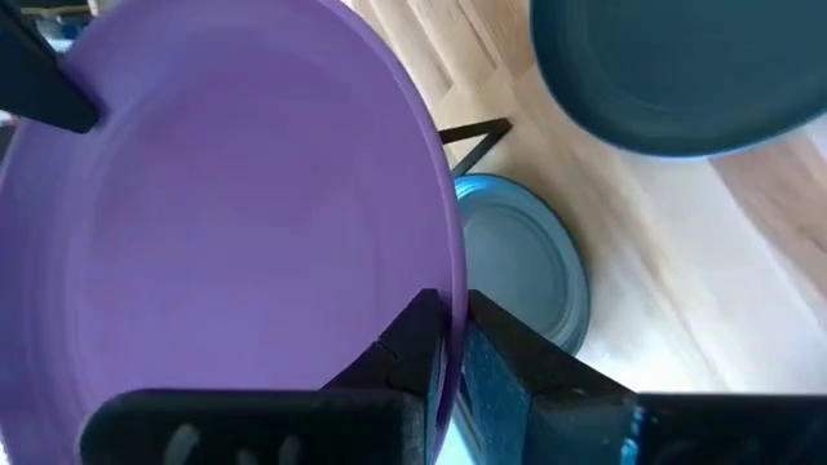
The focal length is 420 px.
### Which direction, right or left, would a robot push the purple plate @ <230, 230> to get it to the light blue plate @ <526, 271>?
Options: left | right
right

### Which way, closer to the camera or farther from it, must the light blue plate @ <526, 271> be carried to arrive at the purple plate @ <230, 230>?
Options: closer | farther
closer

